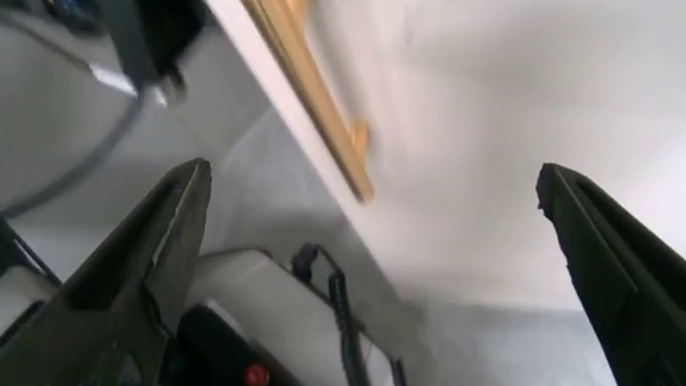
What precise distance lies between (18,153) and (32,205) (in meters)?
0.097

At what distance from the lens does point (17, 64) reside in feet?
1.975

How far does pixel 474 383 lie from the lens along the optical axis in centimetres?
68.6

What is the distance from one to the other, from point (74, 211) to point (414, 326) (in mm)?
611

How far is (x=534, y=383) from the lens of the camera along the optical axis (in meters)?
0.665

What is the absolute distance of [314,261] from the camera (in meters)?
0.829

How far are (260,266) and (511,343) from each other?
44.6 centimetres

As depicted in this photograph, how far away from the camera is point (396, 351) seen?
2.403 feet

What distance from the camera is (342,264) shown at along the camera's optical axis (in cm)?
81.6

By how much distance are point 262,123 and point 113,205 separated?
33.5 centimetres

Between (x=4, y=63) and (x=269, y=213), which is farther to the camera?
(x=269, y=213)

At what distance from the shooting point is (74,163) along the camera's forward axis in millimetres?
742

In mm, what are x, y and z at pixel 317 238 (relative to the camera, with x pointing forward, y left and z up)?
(845, 47, -84)

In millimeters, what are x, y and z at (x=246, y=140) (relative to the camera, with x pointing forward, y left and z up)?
(976, 206, 113)

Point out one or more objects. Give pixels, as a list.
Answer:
- gold handle (304,68)

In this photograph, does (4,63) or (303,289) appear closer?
(4,63)

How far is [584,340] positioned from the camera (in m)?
0.673
